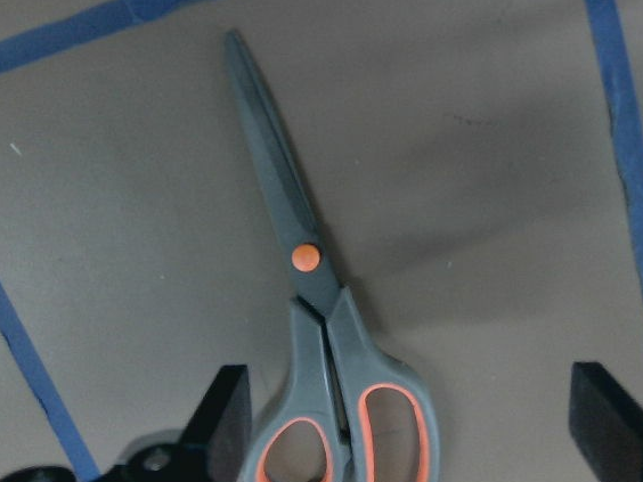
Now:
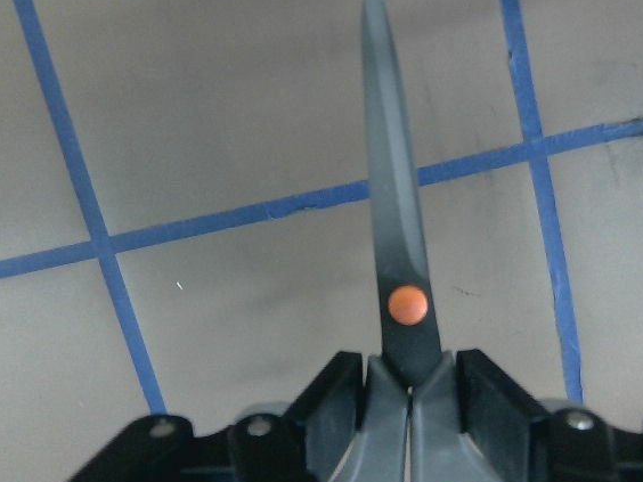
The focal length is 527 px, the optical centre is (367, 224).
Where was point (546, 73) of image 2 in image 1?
out of view
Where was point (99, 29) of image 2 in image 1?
out of view
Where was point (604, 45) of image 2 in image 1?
out of view
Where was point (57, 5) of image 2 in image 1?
out of view
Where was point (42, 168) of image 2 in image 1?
out of view
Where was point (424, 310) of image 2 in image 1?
moved
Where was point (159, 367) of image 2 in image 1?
out of view
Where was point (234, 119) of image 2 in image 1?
out of view
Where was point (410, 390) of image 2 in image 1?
moved
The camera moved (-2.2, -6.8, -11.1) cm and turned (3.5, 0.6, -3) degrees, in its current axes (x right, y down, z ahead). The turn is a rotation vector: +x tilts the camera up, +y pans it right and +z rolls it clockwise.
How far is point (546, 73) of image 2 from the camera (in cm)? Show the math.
Match in image 1: out of view, so can't triangulate
Estimated depth ≈ 27.3 cm
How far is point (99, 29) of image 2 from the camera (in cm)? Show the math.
Match in image 1: out of view, so can't triangulate
Estimated depth ≈ 27.4 cm
